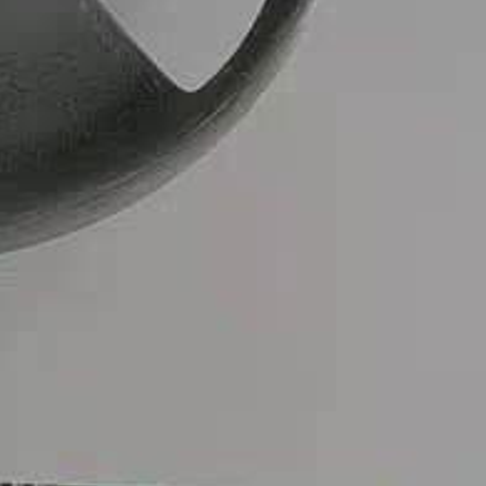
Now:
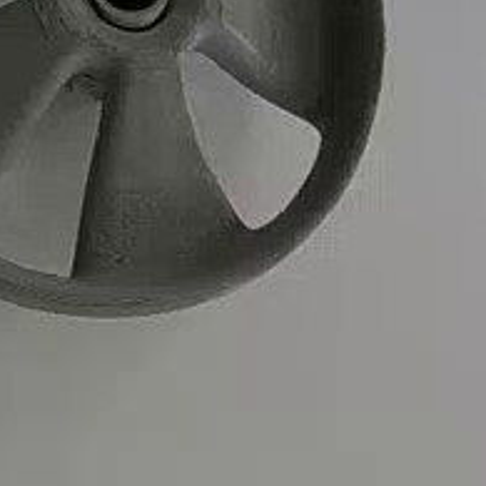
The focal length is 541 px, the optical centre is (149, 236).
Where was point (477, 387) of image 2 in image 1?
[433, 360]
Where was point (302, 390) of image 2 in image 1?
[215, 344]
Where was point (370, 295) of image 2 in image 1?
[310, 243]
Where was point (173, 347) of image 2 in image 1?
[64, 284]
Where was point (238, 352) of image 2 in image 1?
[140, 296]
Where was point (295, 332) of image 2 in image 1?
[212, 279]
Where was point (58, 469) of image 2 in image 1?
out of view
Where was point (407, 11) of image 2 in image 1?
out of view
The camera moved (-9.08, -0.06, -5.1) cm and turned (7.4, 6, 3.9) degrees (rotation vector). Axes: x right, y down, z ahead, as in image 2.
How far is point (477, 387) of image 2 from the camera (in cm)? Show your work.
In image 1: (433, 360)
Lens distortion: small
With the camera's turn undone = (433, 360) rotated by (-7.4, -6, -3.9) degrees = (383, 410)
Shift in x = 383 - 477 = -94 px
Pixels from centre = 383 - 149 = 234 px
Depth = (focal length * move right - pixels from centre * move ahead) / shift = (541 * (-9.08) - 234 * (-5.1)) / (-94) = (-4912.28 - (-1193.4)) / (-94) = -3718.88 / (-94) = 39.6 cm
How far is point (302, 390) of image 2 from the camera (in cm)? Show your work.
In image 1: (215, 344)
Lens distortion: small
With the camera's turn undone = (215, 344) rotated by (-7.4, -6, -3.9) degrees = (169, 415)
Shift in x = 169 - 302 = -133 px
Pixels from centre = 169 - 149 = 20 px
Depth = (focal length * move right - pixels from centre * move ahead) / shift = (541 * (-9.08) - 20 * (-5.1)) / (-133) = (-4912.28 - (-102)) / (-133) = -4810.28 / (-133) = 36.2 cm
